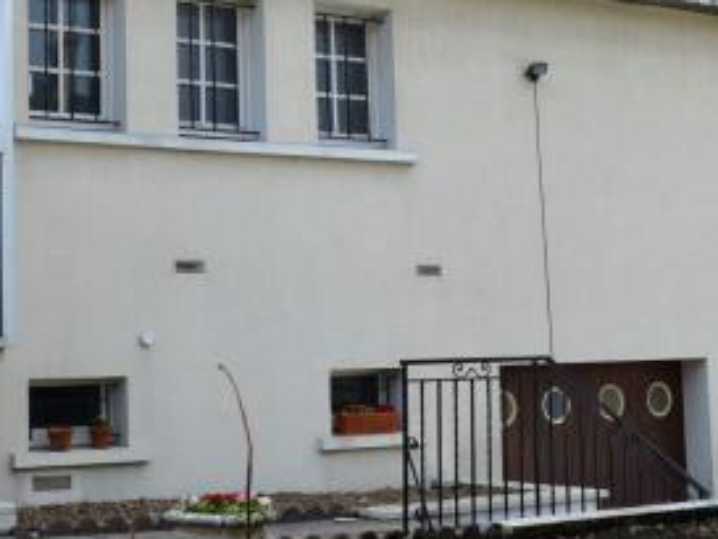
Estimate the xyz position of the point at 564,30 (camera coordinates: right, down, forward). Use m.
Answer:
(2.14, -2.51, 15.93)

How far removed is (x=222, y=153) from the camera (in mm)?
13228

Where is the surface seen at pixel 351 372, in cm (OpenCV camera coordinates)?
(-8, 95, 1416)

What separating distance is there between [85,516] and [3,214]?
2471 mm

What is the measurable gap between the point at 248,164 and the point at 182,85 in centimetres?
95

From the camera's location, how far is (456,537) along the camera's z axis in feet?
34.0

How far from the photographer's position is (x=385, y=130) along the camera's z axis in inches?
575

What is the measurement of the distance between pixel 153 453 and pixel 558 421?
4.81m

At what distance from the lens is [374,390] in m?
14.5

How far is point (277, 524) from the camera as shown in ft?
37.1

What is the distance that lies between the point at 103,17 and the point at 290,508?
452cm

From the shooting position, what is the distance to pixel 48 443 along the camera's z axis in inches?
485

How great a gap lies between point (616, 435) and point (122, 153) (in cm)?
643

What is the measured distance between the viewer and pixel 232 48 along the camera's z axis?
13.9 meters

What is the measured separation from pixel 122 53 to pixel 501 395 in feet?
16.9

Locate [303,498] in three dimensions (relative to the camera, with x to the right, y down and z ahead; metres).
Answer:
(-0.49, 1.98, 13.24)

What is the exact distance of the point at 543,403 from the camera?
50.8 feet

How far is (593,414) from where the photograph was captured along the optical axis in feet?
52.6
